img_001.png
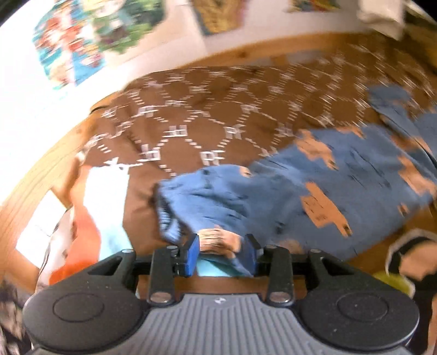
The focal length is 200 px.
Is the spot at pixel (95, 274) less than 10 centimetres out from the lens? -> Yes.
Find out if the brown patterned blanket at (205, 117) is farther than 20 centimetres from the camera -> Yes.
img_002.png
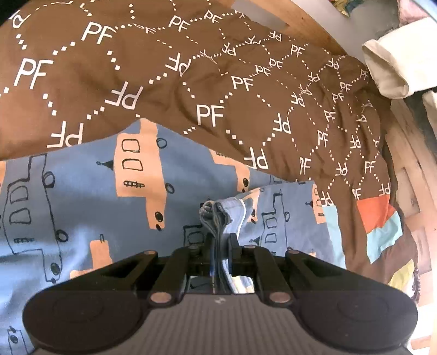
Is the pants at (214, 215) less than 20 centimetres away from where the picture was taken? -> Yes.
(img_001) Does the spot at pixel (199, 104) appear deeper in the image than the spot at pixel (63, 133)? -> No.
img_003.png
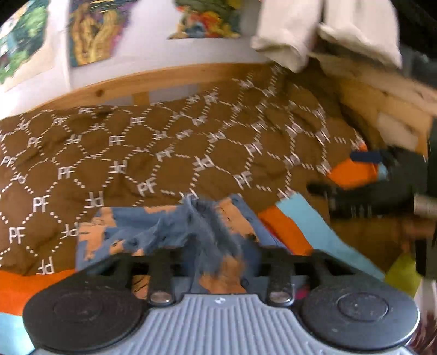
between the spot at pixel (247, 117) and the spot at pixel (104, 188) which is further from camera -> spot at pixel (247, 117)
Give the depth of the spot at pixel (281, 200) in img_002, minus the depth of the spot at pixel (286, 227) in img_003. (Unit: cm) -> -6.7
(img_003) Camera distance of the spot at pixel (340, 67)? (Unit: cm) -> 46.5
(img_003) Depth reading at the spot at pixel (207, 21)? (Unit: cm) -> 45.8
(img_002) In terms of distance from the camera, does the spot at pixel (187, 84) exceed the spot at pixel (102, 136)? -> Yes.
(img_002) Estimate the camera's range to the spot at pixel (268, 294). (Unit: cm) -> 6.3
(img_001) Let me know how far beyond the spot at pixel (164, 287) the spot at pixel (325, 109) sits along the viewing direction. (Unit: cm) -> 33.2
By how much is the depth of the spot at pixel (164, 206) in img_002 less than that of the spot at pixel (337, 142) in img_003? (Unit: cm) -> 18.7
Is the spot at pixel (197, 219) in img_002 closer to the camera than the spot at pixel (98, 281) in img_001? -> No.
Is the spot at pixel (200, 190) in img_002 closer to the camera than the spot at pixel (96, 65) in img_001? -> Yes.
